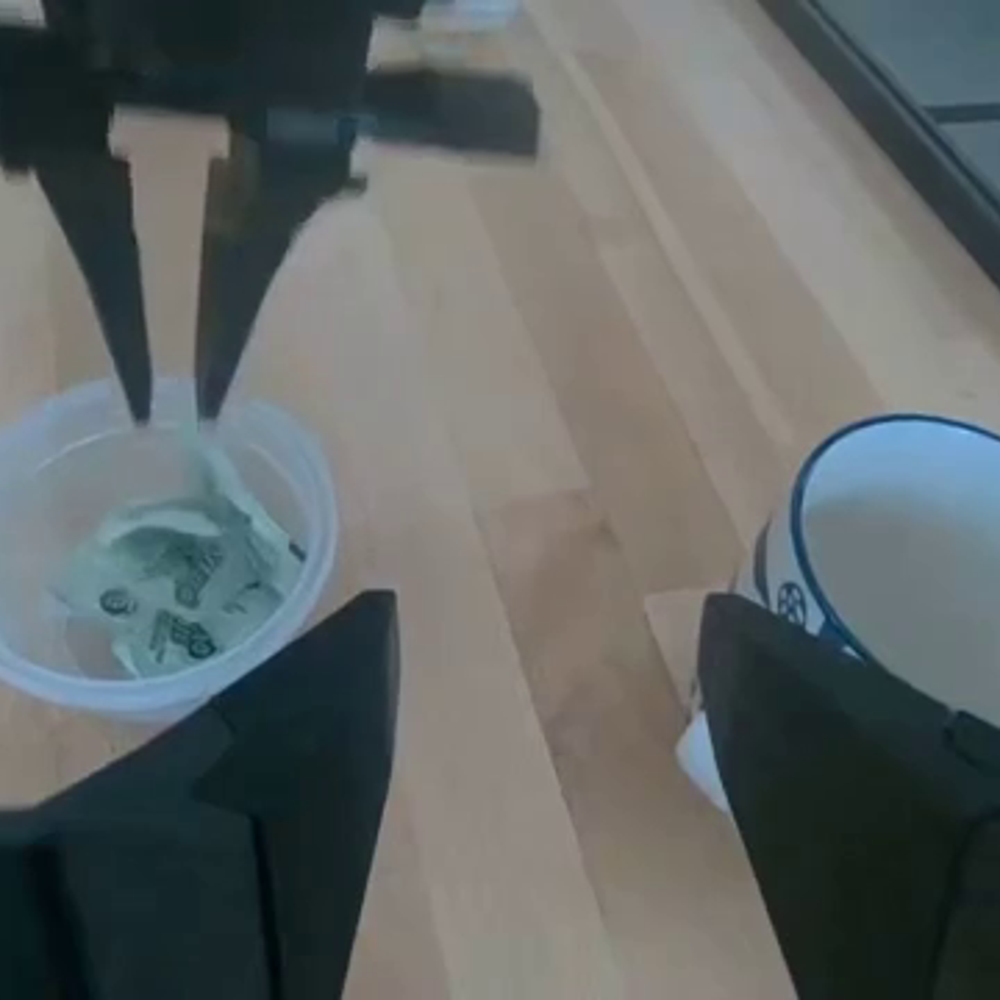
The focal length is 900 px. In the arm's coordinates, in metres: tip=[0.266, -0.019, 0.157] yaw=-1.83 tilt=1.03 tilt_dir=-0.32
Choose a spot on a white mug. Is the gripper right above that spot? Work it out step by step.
White mug: pixel (945, 556)
Spot straight below the gripper: (443, 954)
Error right in the image: about 0.127 m
Error up in the image: about 0.083 m
Image right, in the arm's axes = (cos(yaw), sin(yaw)) = (cos(-1.83), sin(-1.83)) = (-0.256, -0.967)
Image up, in the arm's axes = (-sin(yaw), cos(yaw)) = (0.967, -0.256)
Move = error right * image right + error up * image up = 0.127 * (-0.256, -0.967) + 0.083 * (0.967, -0.256) = (0.048, -0.144) m
Target = tip + move = (0.266, -0.019) + (0.048, -0.144) = (0.314, -0.163) m
Distance to move = sqrt(0.048^2 + (-0.144)^2) = 0.152 m
Lined up (within 0.02 m)? 0.152 >= 0.02, so no
